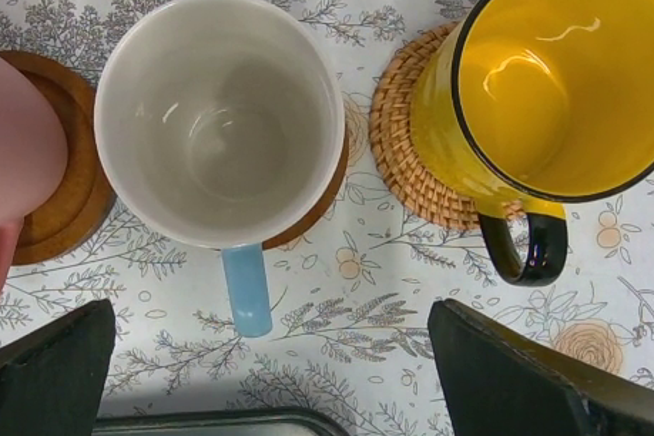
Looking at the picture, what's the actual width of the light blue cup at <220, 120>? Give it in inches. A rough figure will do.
3in
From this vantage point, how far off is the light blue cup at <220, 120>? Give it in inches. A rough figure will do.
11in
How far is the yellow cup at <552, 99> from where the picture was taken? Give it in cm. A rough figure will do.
27cm
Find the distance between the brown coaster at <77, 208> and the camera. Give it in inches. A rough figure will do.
11in
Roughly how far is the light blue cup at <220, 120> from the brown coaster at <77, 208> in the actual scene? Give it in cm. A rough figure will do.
9cm
